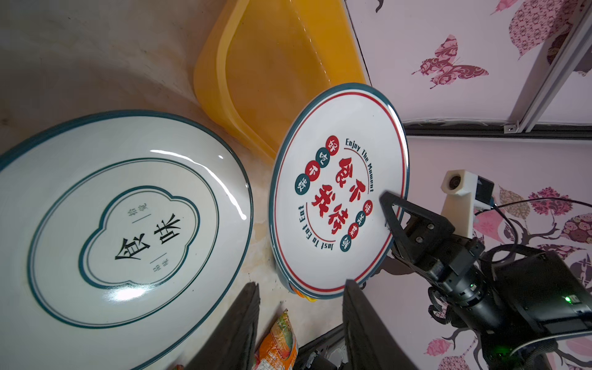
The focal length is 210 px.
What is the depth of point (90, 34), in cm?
15.1
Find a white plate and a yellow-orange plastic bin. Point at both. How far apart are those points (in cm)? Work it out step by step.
White plate: at (342, 159), depth ≈ 20.9 cm
Yellow-orange plastic bin: at (280, 50), depth ≈ 29.9 cm
Offset in the image plane ≈ 17.0 cm
Depth offset = 29.9 − 20.9 = 9.0 cm
Total distance = √(offset in the image plane² + depth offset²) = √(17.0² + 9.0²) = 19.2 cm
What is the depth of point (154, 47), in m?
0.18
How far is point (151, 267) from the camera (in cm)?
18.7
